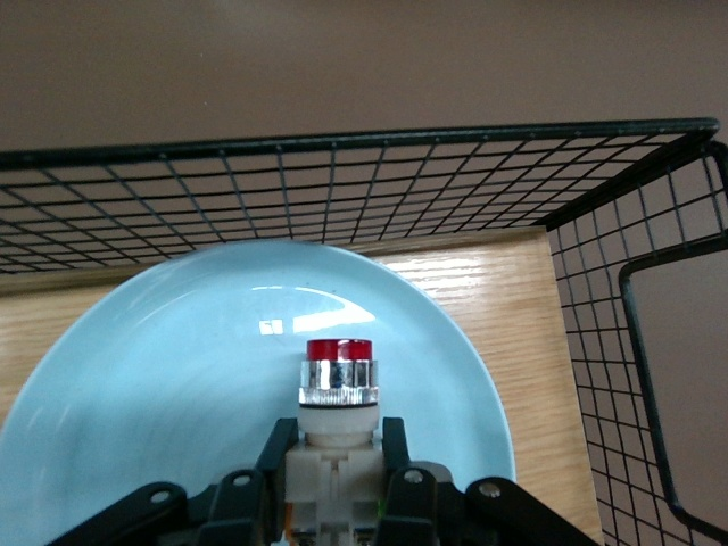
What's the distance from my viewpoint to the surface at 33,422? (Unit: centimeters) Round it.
16 cm
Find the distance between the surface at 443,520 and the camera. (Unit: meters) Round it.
0.11 m
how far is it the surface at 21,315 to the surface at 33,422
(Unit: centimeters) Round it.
8 cm
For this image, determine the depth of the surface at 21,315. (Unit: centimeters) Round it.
21 cm
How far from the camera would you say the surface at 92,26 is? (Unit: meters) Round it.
0.35 m
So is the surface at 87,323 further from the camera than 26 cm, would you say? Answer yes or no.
No
